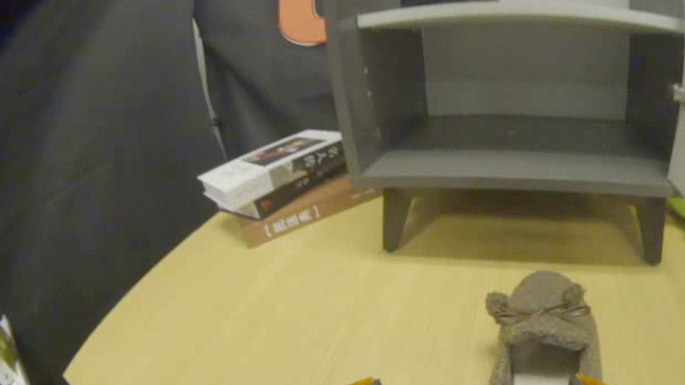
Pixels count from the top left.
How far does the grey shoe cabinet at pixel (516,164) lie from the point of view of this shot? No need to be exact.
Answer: It's 350 millimetres away.
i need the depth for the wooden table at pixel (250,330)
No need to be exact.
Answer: Looks like 369 millimetres.
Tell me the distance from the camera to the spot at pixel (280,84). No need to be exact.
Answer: Estimated at 796 millimetres.
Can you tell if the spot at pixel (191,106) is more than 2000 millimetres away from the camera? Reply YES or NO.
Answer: NO
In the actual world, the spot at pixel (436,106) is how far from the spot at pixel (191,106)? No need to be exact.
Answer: Around 666 millimetres, point to point.
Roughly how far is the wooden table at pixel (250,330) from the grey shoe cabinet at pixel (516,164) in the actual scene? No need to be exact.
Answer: Approximately 354 millimetres.
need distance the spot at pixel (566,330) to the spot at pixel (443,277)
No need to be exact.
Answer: Close to 198 millimetres.
